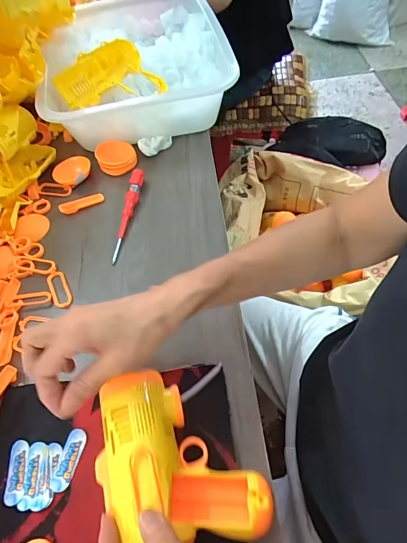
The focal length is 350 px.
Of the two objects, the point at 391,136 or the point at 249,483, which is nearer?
the point at 249,483

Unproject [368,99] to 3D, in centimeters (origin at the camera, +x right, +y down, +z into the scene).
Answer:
(76.8, -79.9, 161.6)

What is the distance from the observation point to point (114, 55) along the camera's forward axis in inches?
20.80

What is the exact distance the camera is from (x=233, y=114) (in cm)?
102.9

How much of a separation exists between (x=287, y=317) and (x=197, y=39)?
1.586ft

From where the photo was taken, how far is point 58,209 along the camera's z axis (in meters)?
0.491

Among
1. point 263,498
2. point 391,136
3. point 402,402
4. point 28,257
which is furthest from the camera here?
point 391,136

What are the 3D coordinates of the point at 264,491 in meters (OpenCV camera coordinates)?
(0.048, 0.174, 0.275)

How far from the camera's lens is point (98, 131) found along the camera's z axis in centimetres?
51.2

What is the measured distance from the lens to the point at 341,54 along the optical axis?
1797 millimetres

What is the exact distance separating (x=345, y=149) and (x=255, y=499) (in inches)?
33.04

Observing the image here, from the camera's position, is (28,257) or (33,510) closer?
(33,510)

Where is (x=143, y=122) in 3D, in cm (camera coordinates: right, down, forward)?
(-8.8, -21.9, 51.3)

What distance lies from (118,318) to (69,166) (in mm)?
350

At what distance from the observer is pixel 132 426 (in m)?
0.279

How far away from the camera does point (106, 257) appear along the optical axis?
0.447 metres

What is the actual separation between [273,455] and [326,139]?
73.6 centimetres

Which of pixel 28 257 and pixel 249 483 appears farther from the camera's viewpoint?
pixel 28 257

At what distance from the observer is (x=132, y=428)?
278 millimetres

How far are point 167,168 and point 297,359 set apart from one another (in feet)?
1.084

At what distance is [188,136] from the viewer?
561 mm

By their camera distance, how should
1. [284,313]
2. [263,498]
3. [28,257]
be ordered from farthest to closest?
[284,313] → [28,257] → [263,498]

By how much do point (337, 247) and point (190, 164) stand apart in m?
0.281
